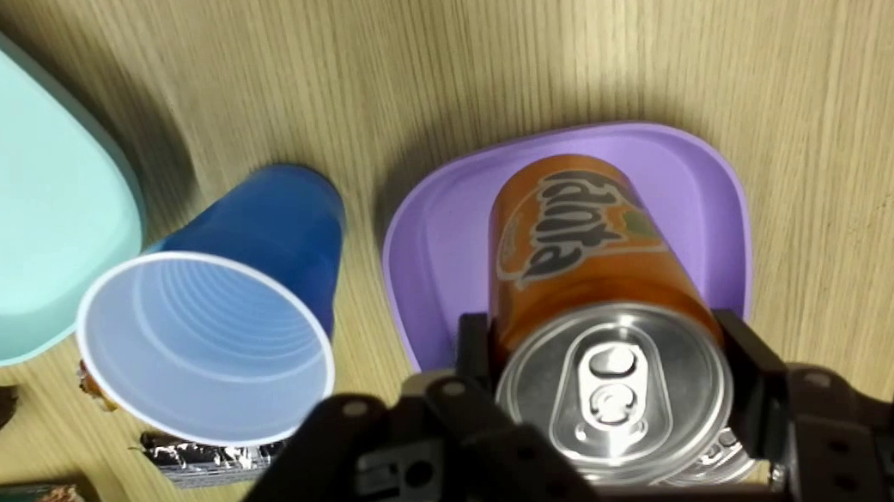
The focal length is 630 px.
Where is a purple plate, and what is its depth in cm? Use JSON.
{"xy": [677, 169], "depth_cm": 31.9}
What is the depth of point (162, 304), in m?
0.270
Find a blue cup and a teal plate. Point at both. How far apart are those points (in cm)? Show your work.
Blue cup: at (207, 322), depth ≈ 28.8 cm
Teal plate: at (32, 180), depth ≈ 32.1 cm
Offset in the image plane ≈ 12.5 cm
Depth offset = 32.1 - 28.8 = 3.3 cm
Distance = √(offset in the image plane² + depth offset²) = √(12.5² + 3.3²) = 12.9 cm
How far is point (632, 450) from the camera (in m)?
0.148
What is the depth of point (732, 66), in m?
0.292
